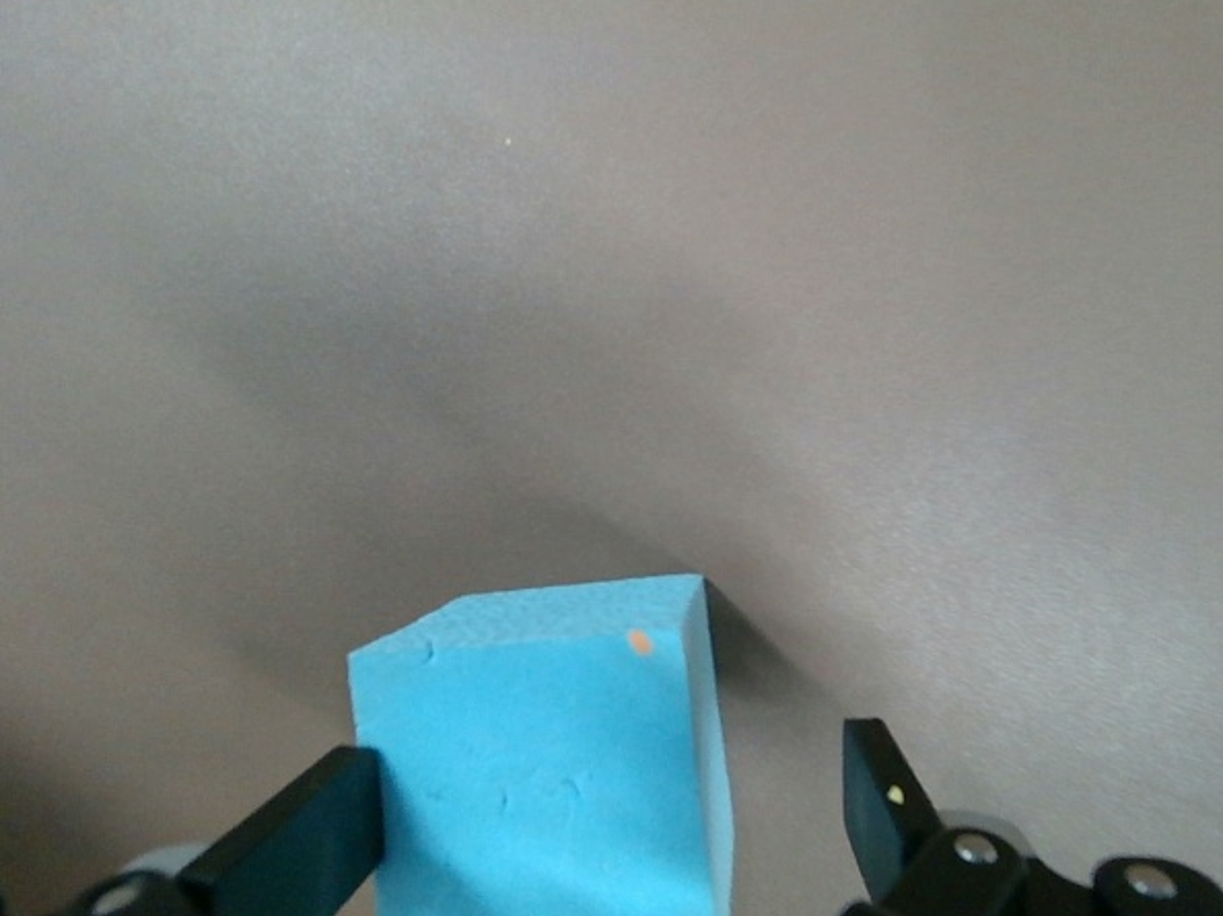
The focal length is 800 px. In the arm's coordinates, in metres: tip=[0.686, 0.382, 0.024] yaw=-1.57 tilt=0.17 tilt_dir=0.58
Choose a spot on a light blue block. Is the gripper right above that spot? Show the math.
Light blue block: pixel (540, 756)
Spot straight below the gripper: (611, 731)
Error right in the picture ≈ -0.008 m
Error up in the picture ≈ 0.005 m, after correcting for the viewing angle (in raw pixels, the point is below the landing spot)
Picture right, in the arm's axes = (cos(yaw), sin(yaw)) = (cos(-1.57), sin(-1.57)) = (0.001, -1.000)
Picture up, in the arm's axes = (-sin(yaw), cos(yaw)) = (1.000, 0.001)
Move = error right * picture right + error up * picture up = -0.008 * (0.001, -1.000) + 0.005 * (1.000, 0.001) = (0.005, 0.008) m
New position = tip + move = (0.686, 0.382) + (0.005, 0.008) = (0.691, 0.390) m
Distance to move = sqrt(0.005^2 + 0.008^2) = 0.009 m
Lined up (within 0.02 m)? 0.009 < 0.02, so yes
